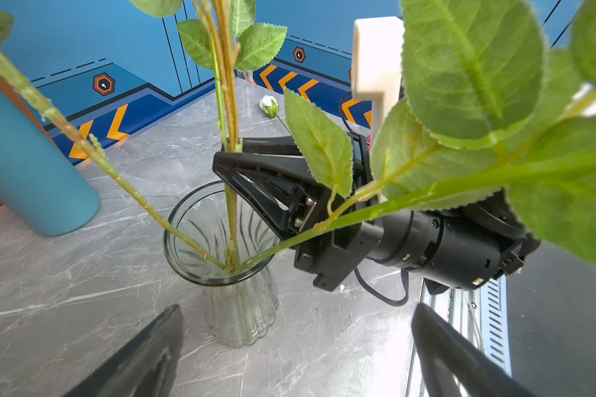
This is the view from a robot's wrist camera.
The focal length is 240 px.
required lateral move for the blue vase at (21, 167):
left
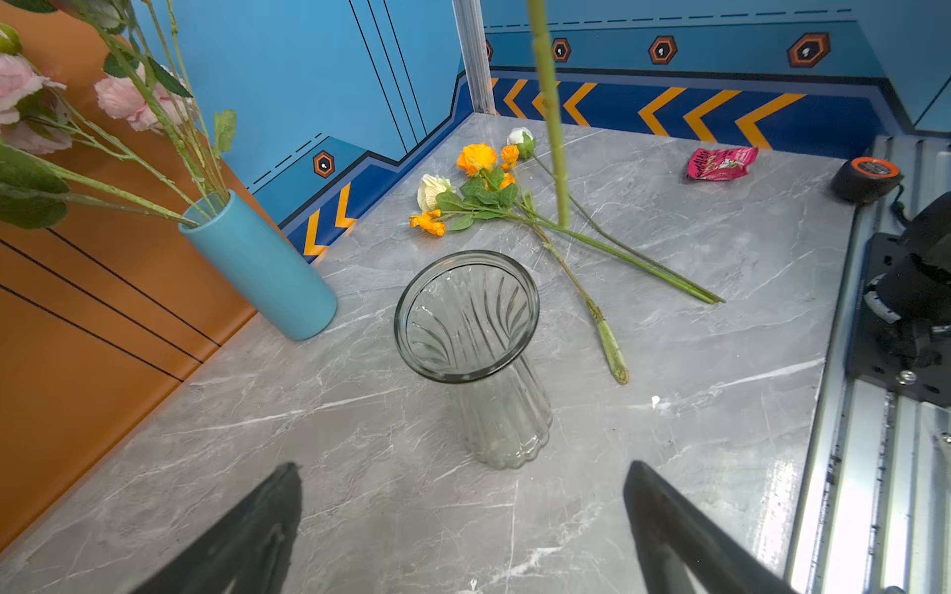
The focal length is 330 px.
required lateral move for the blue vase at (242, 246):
left
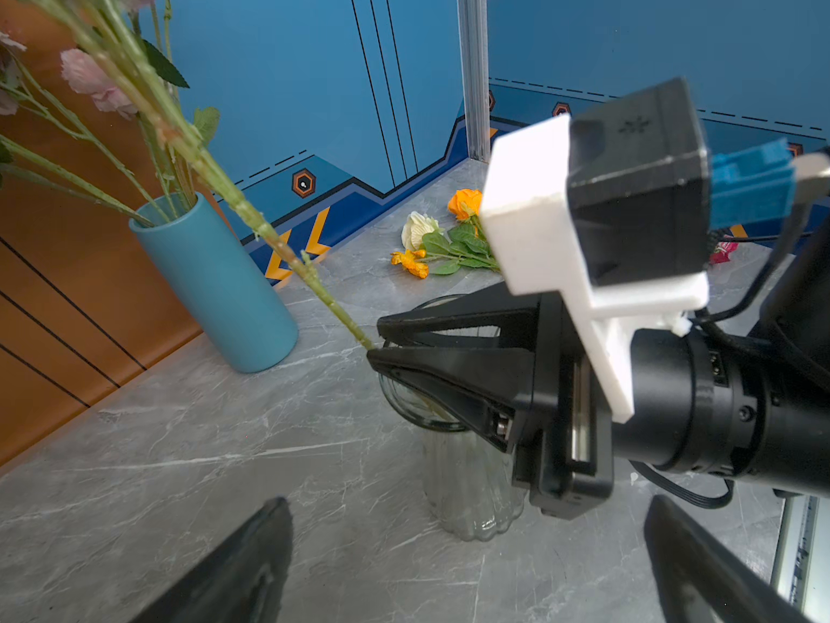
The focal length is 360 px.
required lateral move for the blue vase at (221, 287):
left
